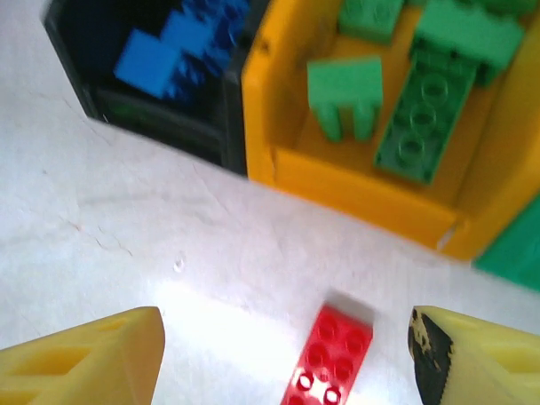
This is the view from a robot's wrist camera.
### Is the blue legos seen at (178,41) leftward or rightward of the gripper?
Left.

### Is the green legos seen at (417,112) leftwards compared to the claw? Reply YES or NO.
NO.

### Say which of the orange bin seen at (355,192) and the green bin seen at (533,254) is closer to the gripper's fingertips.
The orange bin.

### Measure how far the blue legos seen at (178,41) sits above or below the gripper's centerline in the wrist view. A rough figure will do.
6 centimeters up.

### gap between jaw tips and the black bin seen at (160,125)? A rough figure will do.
Around 15 centimeters.

